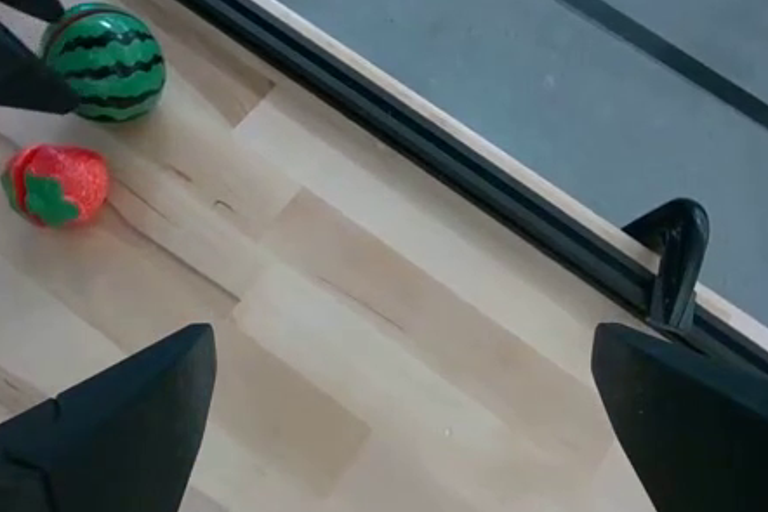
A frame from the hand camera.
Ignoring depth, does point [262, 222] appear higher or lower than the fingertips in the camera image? Point [262, 222] is higher in the camera image.
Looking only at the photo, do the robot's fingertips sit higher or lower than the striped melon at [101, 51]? The robot's fingertips are lower in the photo.
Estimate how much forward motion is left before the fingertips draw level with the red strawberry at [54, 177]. Around 0.176 metres to go.
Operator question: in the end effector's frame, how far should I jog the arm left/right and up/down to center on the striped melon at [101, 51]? Move the gripper 0.147 metres left and 0.051 metres up.
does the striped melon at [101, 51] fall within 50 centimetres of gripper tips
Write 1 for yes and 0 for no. 1
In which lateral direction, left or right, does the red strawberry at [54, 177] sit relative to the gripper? Left for the red strawberry at [54, 177].
